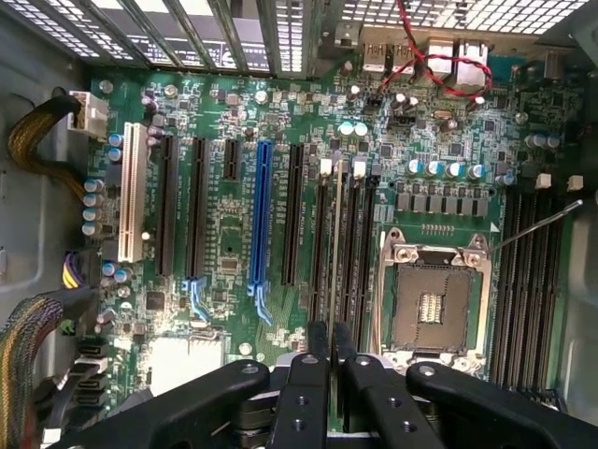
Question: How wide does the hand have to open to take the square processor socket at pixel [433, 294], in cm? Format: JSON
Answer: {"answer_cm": 4.9}

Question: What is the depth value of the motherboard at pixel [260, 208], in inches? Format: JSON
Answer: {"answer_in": 9.0}

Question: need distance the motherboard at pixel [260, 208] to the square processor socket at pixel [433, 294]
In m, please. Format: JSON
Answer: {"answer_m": 0.126}

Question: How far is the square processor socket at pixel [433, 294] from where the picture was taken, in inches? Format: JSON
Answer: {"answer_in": 9.5}

